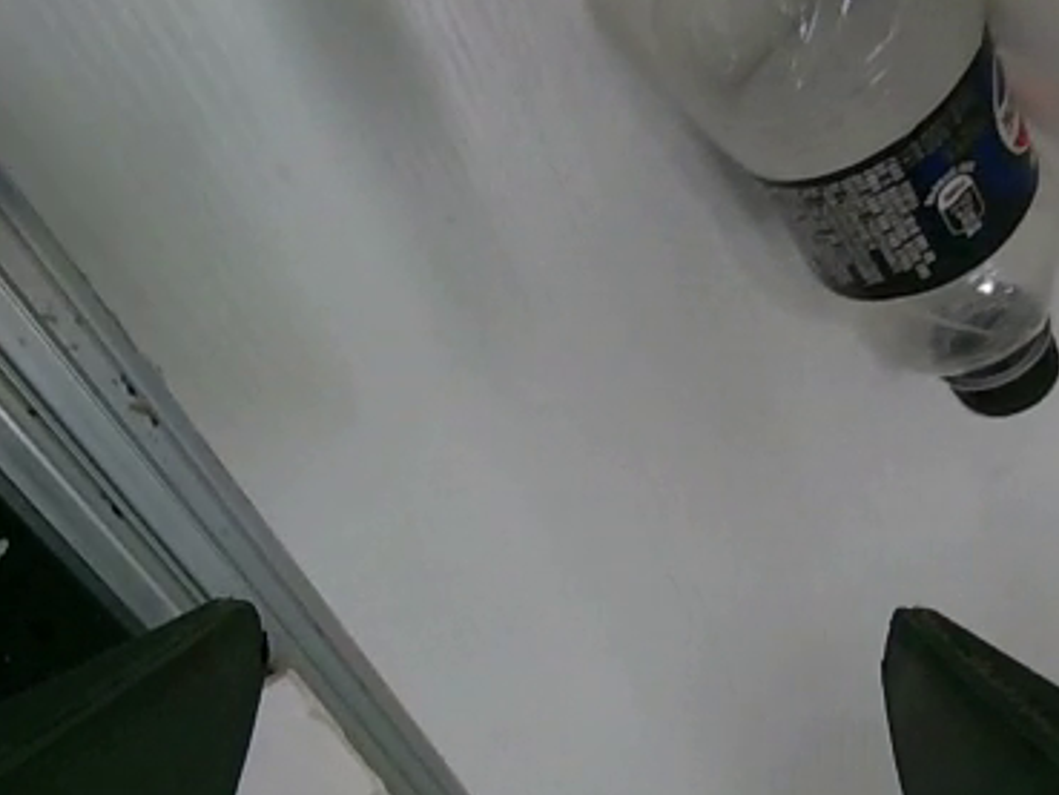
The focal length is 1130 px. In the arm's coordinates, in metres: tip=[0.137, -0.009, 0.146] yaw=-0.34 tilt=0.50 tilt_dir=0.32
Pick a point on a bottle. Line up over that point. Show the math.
Bottle: pixel (816, 33)
Going straight down, the gripper lands at: (353, 271)
Gap right in the image ≈ 0.081 m
Gap up in the image ≈ 0.054 m
Image right, in the arm's axes = (cos(yaw), sin(yaw)) = (cos(-0.34), sin(-0.34)) = (0.943, -0.333)
Image up, in the arm's axes = (-sin(yaw), cos(yaw)) = (0.333, 0.943)
Move = gap right · image right + gap up · image up = 0.081 · (0.943, -0.333) + 0.054 · (0.333, 0.943) = (0.094, 0.024) m
Target = tip + move = (0.137, -0.009) + (0.094, 0.024) = (0.231, 0.015) m
Distance to move = √(0.094² + 0.024²) = 0.097 m
Lined up already (within 0.02 m)? 0.097 ≥ 0.02, so no
